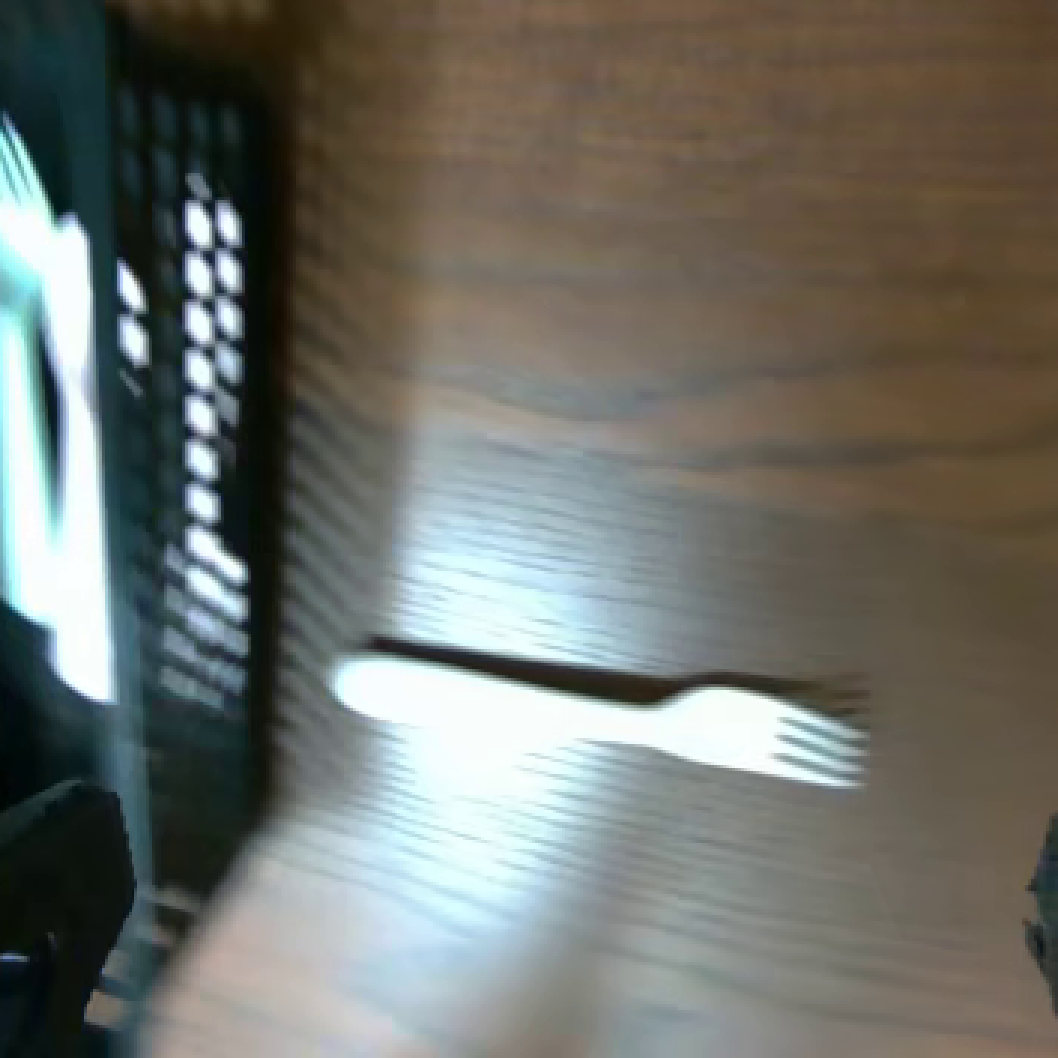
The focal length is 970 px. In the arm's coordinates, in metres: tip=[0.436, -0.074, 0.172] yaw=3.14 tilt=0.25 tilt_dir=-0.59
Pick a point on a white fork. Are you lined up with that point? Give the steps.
White fork: at (718, 727)
Spot straight below the gripper: (719, 457)
Gap right in the image ≈ 0.003 m
Gap up in the image ≈ -0.083 m
Image right, in the arm's axes = (cos(yaw), sin(yaw)) = (cos(3.14), sin(3.14)) = (-1.000, 0.002)
Image up, in the arm's axes = (-sin(yaw), cos(yaw)) = (-0.002, -1.000)
Move = gap right * image right + gap up * image up = 0.003 * (-1.000, 0.002) + (-0.083) * (-0.002, -1.000) = (-0.003, 0.083) m
Target = tip + move = (0.436, -0.074) + (-0.003, 0.083) = (0.433, 0.009) m
Length of the move = sqrt((-0.003)^2 + 0.083^2) = 0.083 m
Lined up (within 0.02 m)? 0.083 >= 0.02, so no
